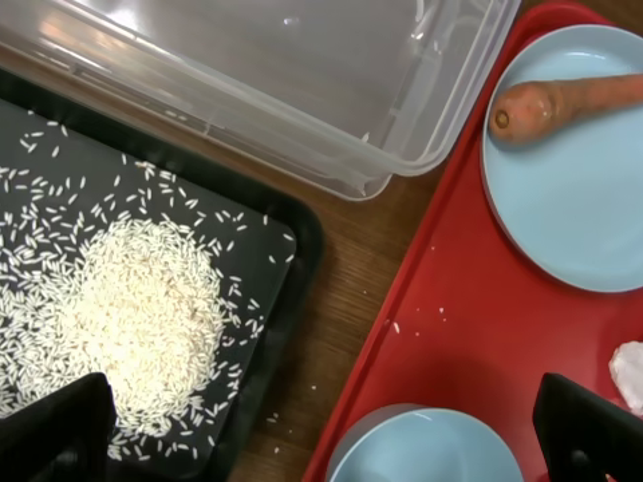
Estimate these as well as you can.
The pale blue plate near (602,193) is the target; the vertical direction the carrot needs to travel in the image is down.
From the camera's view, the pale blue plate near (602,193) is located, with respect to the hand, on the right.
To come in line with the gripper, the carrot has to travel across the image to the left.
